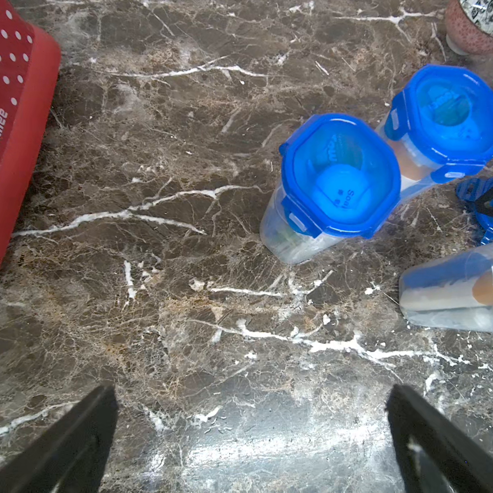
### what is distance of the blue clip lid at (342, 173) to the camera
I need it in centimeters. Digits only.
18.8

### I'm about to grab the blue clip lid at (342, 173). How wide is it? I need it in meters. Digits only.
0.085

